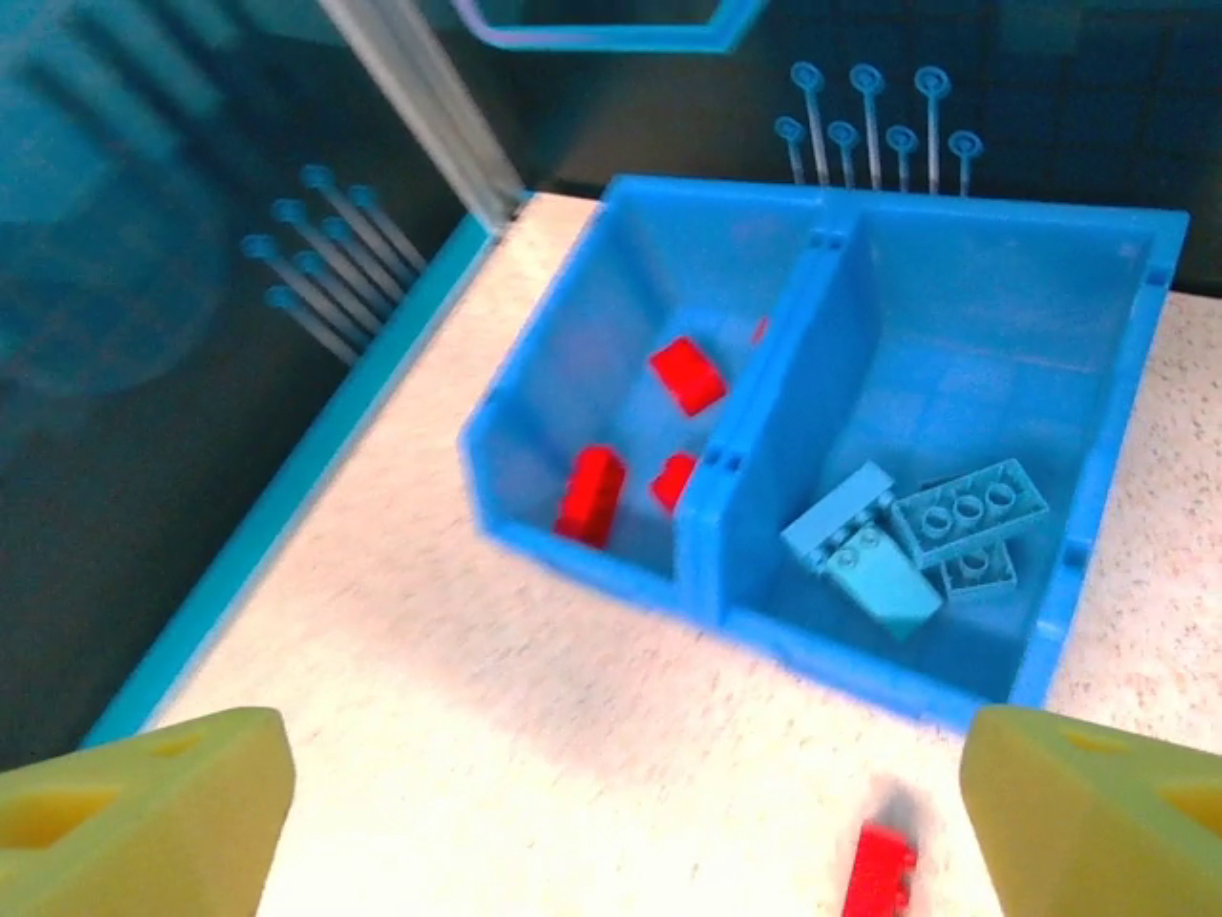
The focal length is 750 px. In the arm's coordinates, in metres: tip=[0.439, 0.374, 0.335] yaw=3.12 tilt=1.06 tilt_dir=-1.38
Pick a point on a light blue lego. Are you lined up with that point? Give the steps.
Light blue lego: pixel (982, 507)
Where the gripper would land if it went straight down: (854, 876)
Offset right in the image ≈ 0.088 m
Offset up in the image ≈ 0.154 m
Image right, in the arm's axes = (cos(yaw), sin(yaw)) = (cos(3.12), sin(3.12)) = (-1.000, 0.022)
Image up, in the arm's axes = (-sin(yaw), cos(yaw)) = (-0.022, -1.000)
Move = offset right × image right + offset up × image up = 0.088 × (-1.000, 0.022) + 0.154 × (-0.022, -1.000) = (-0.091, -0.152) m
New position = tip + move = (0.439, 0.374) + (-0.091, -0.152) = (0.348, 0.222) m
Length of the move = √((-0.091)² + (-0.152)²) = 0.177 m
Lined up (within 0.02 m)? 0.177 ≥ 0.02, so no
